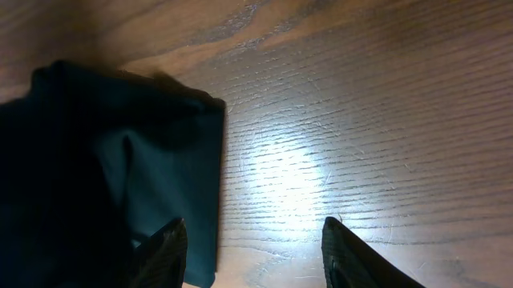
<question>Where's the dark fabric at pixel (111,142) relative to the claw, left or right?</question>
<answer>left</answer>
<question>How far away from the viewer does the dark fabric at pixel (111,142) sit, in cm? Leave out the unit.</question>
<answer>22</answer>
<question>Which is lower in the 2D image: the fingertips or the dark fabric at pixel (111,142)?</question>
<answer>the fingertips</answer>
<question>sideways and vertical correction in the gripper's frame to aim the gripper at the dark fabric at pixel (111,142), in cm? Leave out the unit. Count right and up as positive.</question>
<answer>(-12, -2)</answer>
